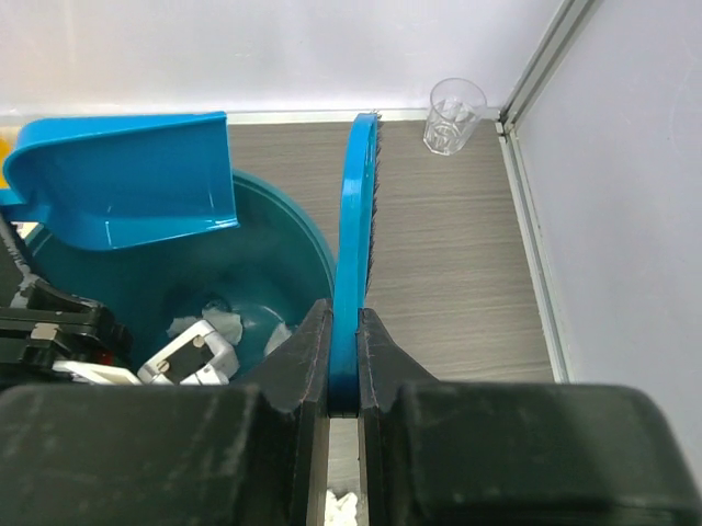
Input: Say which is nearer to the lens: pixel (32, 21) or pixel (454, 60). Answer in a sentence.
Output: The closer one is pixel (32, 21).
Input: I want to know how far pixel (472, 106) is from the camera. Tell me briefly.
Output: About 630 millimeters from the camera.
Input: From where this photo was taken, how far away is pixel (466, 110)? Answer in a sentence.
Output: I'd say 622 millimeters.
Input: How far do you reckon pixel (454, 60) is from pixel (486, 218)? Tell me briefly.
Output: Best guess: 239 millimeters.
